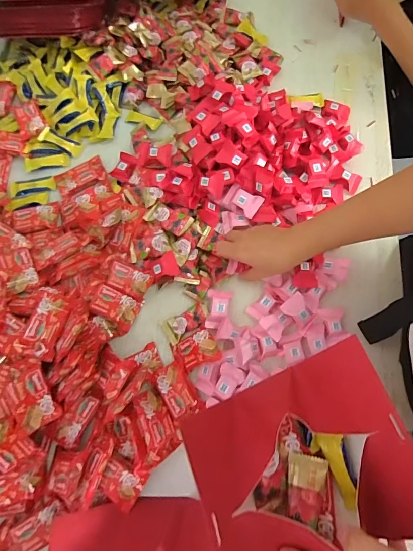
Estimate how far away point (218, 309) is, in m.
0.480
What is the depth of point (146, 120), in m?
0.590
